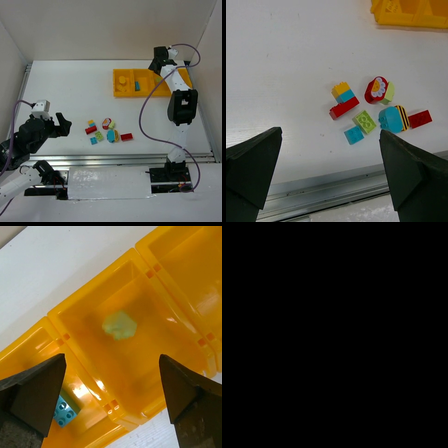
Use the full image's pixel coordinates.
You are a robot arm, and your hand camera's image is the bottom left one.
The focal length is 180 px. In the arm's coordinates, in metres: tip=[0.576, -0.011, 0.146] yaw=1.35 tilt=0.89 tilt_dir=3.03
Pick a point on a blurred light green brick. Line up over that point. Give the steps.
Blurred light green brick: at (119, 324)
Spot straight below the gripper: (126, 349)
Gap right in the image ≈ -0.009 m
Gap up in the image ≈ 0.036 m
Image right, in the arm's axes = (cos(yaw), sin(yaw)) = (cos(1.35), sin(1.35)) = (0.219, 0.976)
Image up, in the arm's axes = (-sin(yaw), cos(yaw)) = (-0.976, 0.219)
Move = gap right * image right + gap up * image up = -0.009 * (0.219, 0.976) + 0.036 * (-0.976, 0.219) = (-0.037, -0.001) m
New position = tip + move = (0.576, -0.011) + (-0.037, -0.001) = (0.539, -0.012) m
Length of the move = sqrt((-0.037)^2 + (-0.001)^2) = 0.037 m
Lined up already (within 0.02 m)? 0.037 >= 0.02, so no
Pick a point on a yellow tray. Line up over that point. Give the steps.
Yellow tray: at (82, 360)
Spot straight below the gripper: (126, 349)
Gap right in the image ≈ -0.040 m
Gap up in the image ≈ -0.007 m
Image right, in the arm's axes = (cos(yaw), sin(yaw)) = (cos(1.35), sin(1.35)) = (0.219, 0.976)
Image up, in the arm's axes = (-sin(yaw), cos(yaw)) = (-0.976, 0.219)
Move = gap right * image right + gap up * image up = -0.040 * (0.219, 0.976) + (-0.007) * (-0.976, 0.219) = (-0.002, -0.041) m
New position = tip + move = (0.576, -0.011) + (-0.002, -0.041) = (0.574, -0.052) m
Length of the move = sqrt((-0.002)^2 + (-0.041)^2) = 0.041 m
Lined up already (within 0.02 m)? 0.041 >= 0.02, so no
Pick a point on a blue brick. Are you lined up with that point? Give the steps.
Blue brick: at (64, 411)
Spot straight below the gripper: (126, 349)
Gap right in the image ≈ -0.088 m
Gap up in the image ≈ -0.088 m
Image right, in the arm's axes = (cos(yaw), sin(yaw)) = (cos(1.35), sin(1.35)) = (0.219, 0.976)
Image up, in the arm's axes = (-sin(yaw), cos(yaw)) = (-0.976, 0.219)
Move = gap right * image right + gap up * image up = -0.088 * (0.219, 0.976) + (-0.088) * (-0.976, 0.219) = (0.067, -0.105) m
New position = tip + move = (0.576, -0.011) + (0.067, -0.105) = (0.643, -0.116) m
Length of the move = sqrt(0.067^2 + (-0.105)^2) = 0.125 m
Lined up (within 0.02 m)? 0.125 >= 0.02, so no
